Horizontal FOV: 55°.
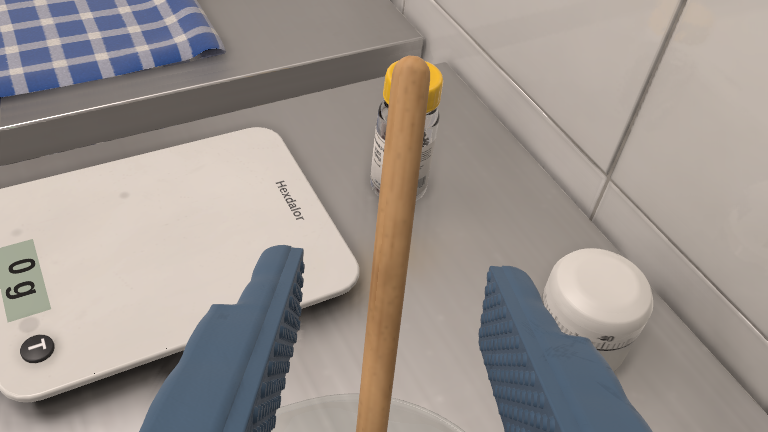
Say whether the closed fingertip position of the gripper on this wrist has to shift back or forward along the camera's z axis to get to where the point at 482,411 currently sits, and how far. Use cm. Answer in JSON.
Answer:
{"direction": "forward", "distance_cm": 22.9}

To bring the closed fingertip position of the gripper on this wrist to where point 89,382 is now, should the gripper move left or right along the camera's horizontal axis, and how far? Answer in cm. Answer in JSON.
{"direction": "left", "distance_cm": 16.6}

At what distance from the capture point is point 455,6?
0.645 m

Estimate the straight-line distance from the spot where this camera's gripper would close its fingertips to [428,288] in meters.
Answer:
0.291

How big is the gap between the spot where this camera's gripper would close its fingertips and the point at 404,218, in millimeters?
43

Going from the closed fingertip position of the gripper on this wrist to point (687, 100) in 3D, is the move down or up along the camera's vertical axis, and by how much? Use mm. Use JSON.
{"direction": "up", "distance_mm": 92}

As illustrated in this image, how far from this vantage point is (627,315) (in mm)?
420

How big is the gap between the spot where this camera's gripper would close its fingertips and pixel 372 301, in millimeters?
47

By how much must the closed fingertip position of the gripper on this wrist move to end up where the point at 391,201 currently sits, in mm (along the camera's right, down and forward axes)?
(0, -27, 36)

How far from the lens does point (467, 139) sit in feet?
1.988

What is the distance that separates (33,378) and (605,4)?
1.361 ft

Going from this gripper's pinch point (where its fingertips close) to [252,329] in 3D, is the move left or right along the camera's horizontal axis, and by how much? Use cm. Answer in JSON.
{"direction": "left", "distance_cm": 2.9}

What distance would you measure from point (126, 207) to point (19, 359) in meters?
0.124

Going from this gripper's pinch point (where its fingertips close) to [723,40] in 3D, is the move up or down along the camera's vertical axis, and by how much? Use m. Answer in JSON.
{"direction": "up", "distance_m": 0.120}

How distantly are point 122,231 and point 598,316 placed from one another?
0.995 ft

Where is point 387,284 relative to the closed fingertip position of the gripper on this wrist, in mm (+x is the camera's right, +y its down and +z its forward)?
(-1, 1, 42)

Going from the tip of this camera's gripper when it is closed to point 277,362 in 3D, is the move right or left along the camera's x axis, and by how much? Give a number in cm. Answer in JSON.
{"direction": "left", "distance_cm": 2.4}

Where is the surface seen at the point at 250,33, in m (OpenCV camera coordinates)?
(-0.123, -0.169, 0.681)

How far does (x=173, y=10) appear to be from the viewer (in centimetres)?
67.9

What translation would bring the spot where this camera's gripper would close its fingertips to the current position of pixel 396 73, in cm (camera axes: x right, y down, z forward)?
(0.2, -6.8, 2.8)
